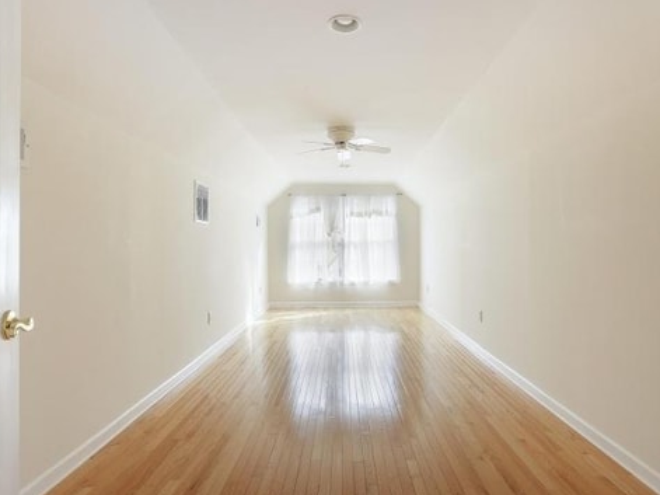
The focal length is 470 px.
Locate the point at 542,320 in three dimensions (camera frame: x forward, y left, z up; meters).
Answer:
(3.17, -1.49, -0.51)

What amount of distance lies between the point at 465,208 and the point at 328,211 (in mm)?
3844

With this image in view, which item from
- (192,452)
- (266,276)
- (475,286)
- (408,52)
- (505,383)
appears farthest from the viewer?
(266,276)

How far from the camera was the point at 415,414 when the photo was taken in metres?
3.03

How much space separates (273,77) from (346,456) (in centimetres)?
265

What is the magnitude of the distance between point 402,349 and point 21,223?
389 centimetres

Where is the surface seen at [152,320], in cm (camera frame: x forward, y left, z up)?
(342, 127, -52)

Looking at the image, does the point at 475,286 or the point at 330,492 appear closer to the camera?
the point at 330,492

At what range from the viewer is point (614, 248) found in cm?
231

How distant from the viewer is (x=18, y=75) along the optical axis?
120 centimetres

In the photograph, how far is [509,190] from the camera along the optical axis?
378cm

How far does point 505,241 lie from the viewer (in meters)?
3.90

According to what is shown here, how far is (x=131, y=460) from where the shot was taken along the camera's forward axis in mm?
2470

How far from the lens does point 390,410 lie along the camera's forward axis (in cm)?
312

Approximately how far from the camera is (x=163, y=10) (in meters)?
2.55

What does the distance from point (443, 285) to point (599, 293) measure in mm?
4077

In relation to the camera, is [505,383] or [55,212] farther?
[505,383]

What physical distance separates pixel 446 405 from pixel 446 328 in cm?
314

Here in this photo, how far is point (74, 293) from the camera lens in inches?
95.4

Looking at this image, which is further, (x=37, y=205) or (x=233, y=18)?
(x=233, y=18)

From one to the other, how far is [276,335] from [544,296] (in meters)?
3.65

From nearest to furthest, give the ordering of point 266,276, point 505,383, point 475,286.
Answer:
point 505,383 → point 475,286 → point 266,276

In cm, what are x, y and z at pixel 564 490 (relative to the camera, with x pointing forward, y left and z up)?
(204, -106, -109)
